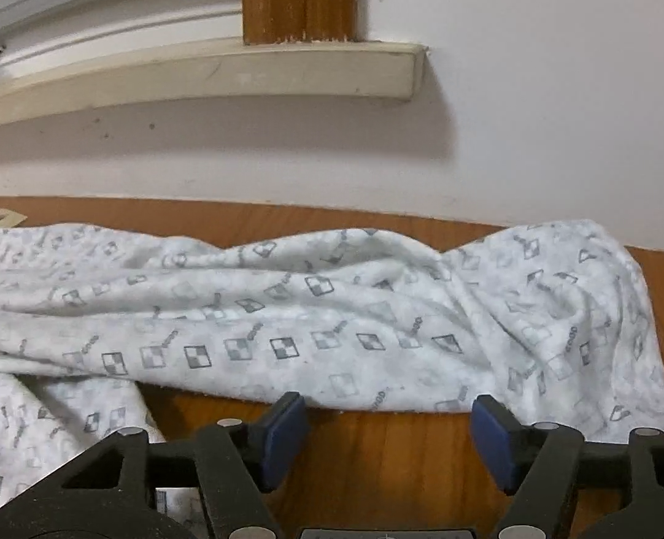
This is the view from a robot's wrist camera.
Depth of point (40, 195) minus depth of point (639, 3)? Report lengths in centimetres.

around 18.5 cm

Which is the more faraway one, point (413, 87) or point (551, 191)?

point (551, 191)

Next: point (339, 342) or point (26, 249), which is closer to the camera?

point (339, 342)

